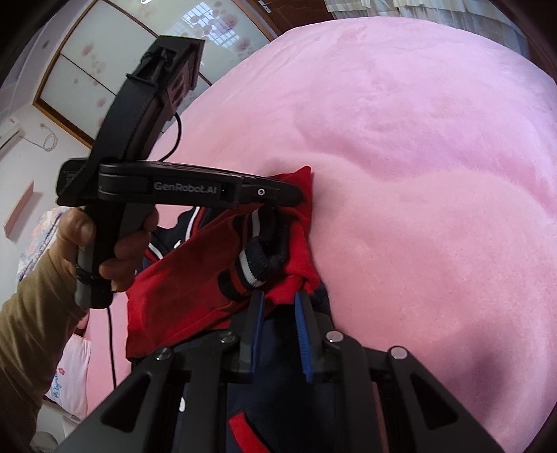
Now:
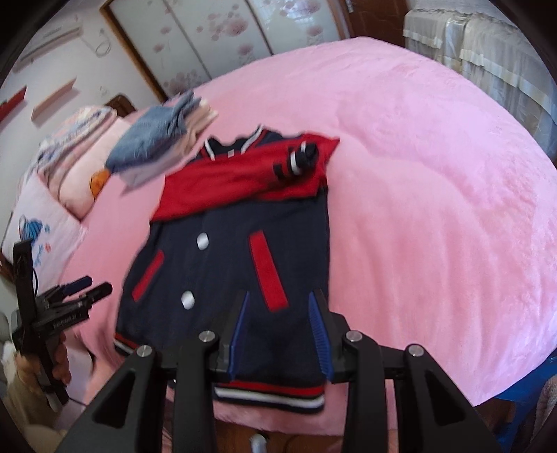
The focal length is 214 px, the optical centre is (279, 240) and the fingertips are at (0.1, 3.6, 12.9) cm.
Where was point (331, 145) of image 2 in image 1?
[304, 184]
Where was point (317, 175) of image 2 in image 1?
[298, 269]
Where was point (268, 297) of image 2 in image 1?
out of view
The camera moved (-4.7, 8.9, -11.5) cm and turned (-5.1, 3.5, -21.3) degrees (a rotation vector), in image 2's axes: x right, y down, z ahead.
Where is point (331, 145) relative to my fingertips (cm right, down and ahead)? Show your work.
Match in image 1: (304, 184)
Lens distortion: too large to triangulate
Depth ≈ 28.8 cm
Right of the camera ≈ 7.7 cm
Down from the camera ≈ -14.1 cm
From the fingertips = (right, down, depth) − fingertips = (7.7, -14.1, 28.8) − (0.1, 3.6, 12.9) = (7.6, -17.7, 15.9) cm
Between the fingers? no
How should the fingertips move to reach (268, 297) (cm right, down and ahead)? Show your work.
Match in image 1: out of view, so can't triangulate
Depth ≈ 18.5 cm
Right of the camera ≈ -1.0 cm
Down from the camera ≈ 5.1 cm
From the fingertips = (right, down, depth) − fingertips = (-1.0, 5.1, 18.5) − (0.1, 3.6, 12.9) = (-1.1, 1.5, 5.6) cm
Between the fingers? no
